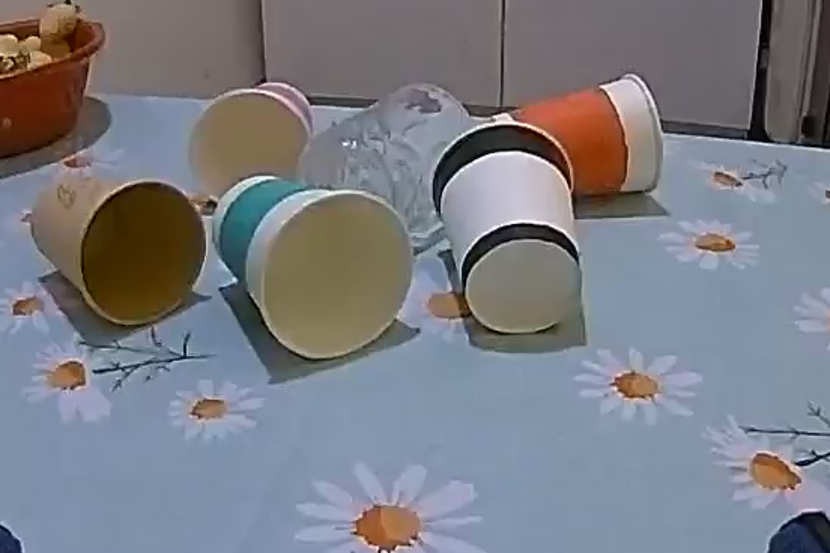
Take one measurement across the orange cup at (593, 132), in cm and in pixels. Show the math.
Real size ≈ 6.5 cm
Edges: (581, 91), (613, 196)
Apparent size = √((613 − 581)² + (196 − 91)²) = 110 px
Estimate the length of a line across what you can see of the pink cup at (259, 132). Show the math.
Real size ≈ 7.6 cm
Edges: (188, 153), (310, 118)
Apparent size = √((310 − 188)² + (153 − 118)²) = 127 px
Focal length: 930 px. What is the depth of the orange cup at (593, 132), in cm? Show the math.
Distance from the camera = focal length × real size / apparent size = 930 × 6.5 / 110 = 55.0 cm
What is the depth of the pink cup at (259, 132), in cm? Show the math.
Distance from the camera = focal length × real size / apparent size = 930 × 7.6 / 127 = 55.7 cm
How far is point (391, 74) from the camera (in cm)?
187.2
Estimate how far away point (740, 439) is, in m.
0.352
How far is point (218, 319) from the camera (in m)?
0.448
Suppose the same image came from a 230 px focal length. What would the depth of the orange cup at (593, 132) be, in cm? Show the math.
Distance from the camera = focal length × real size / apparent size = 230 × 6.5 / 110 = 13.6 cm
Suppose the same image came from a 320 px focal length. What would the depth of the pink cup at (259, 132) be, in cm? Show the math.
Distance from the camera = focal length × real size / apparent size = 320 × 7.6 / 127 = 19.1 cm
